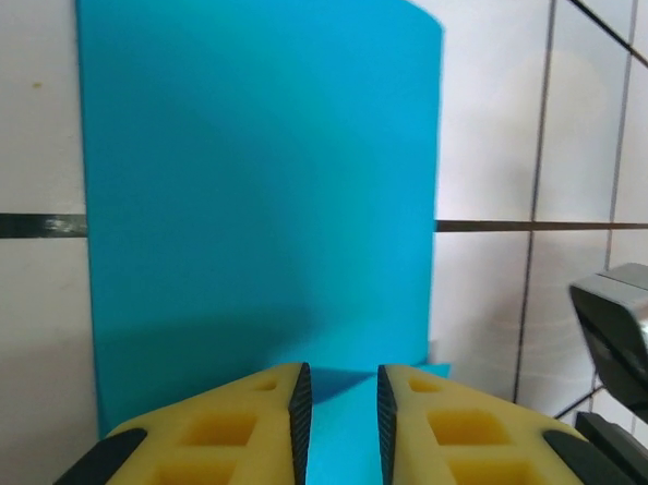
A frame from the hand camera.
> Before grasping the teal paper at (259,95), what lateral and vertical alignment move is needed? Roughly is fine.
Left by 19 mm, up by 56 mm
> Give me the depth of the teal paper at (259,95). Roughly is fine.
92 mm
